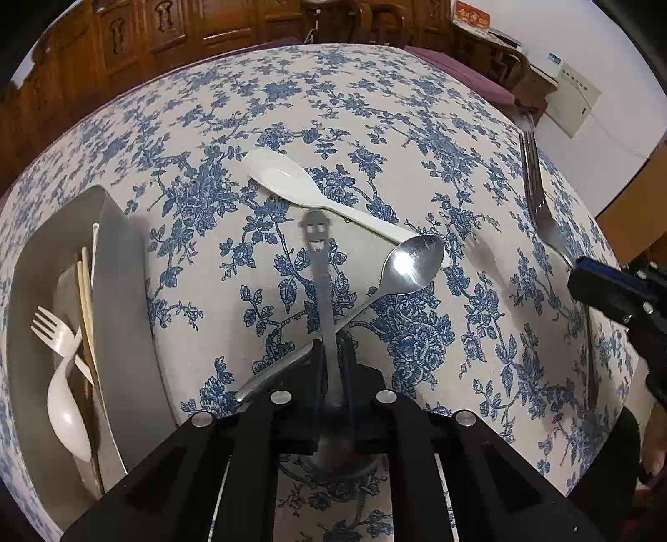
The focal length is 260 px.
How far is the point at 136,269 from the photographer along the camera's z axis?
0.13m

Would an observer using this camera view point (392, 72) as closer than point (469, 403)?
No

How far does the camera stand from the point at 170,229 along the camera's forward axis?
0.507 ft

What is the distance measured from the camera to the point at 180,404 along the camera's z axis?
0.11 m

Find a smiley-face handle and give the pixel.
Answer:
[319,259]

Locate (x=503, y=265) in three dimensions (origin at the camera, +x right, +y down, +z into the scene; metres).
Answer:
(0.129, -0.014, 0.163)

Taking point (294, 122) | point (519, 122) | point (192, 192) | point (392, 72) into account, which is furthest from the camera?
point (519, 122)

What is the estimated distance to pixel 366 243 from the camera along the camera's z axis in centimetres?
15.9

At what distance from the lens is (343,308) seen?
0.14 metres

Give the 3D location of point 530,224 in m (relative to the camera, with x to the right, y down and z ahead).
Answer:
(0.188, -0.056, 0.186)

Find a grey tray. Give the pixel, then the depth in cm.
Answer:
(121, 292), 10.2 cm

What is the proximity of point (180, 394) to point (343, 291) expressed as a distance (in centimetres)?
11.0

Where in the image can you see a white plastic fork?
[50,325]

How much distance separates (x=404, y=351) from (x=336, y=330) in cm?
3.9

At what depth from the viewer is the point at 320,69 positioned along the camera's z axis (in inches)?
11.48

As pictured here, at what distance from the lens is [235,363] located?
12.4cm

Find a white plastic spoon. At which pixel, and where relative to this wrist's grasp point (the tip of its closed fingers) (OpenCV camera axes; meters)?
(288,179), offset (-0.031, -0.106, 0.035)

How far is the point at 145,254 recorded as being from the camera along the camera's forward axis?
0.474 ft

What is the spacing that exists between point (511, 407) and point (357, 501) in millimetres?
109

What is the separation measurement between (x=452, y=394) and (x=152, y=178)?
0.28 m

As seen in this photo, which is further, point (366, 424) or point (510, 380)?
point (510, 380)
